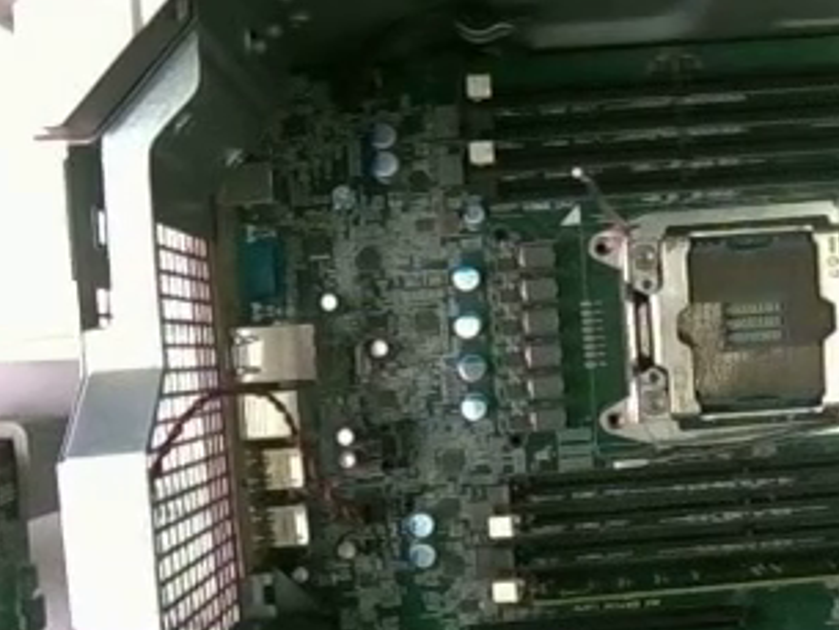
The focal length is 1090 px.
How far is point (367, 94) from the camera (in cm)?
34.6
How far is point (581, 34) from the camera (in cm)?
34.0
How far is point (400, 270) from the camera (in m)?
0.349
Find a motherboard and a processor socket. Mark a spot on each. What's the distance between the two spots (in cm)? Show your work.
Motherboard: pixel (741, 370), depth ≈ 34.9 cm
Processor socket: pixel (752, 306), depth ≈ 34.8 cm
Difference across the image ≈ 2.1 cm
Depth difference = 34.9 − 34.8 = 0.1 cm
Distance = √(difference across the image² + depth difference²) = √(2.1² + 0.1²) = 2.1 cm
